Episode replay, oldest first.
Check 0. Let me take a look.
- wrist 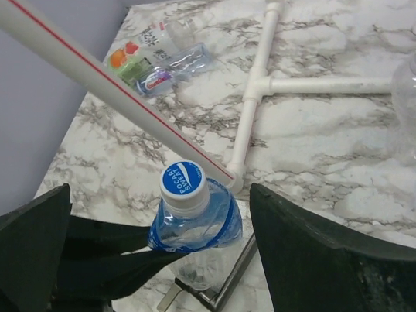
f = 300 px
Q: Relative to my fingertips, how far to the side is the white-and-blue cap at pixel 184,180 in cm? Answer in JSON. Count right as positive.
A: {"right_cm": 1.4}
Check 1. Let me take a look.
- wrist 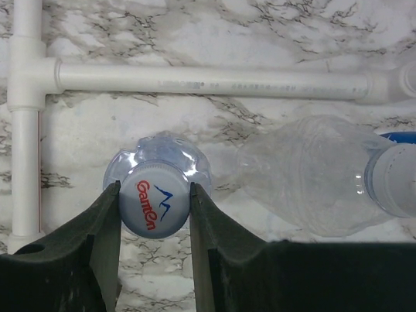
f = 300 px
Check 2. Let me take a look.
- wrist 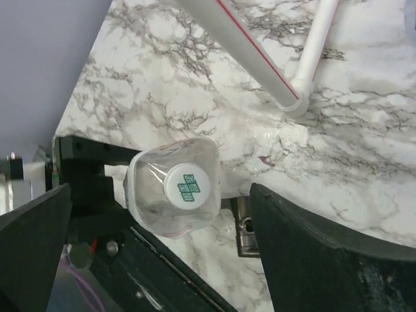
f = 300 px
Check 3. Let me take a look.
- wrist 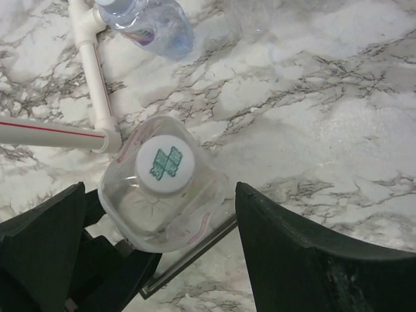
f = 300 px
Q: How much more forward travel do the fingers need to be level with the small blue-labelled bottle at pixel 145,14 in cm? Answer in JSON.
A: {"result_cm": 20.0}
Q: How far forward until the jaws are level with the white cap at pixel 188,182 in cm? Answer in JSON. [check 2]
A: {"result_cm": 3.0}
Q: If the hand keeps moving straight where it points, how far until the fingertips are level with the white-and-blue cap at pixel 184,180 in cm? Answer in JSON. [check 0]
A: {"result_cm": 2.5}
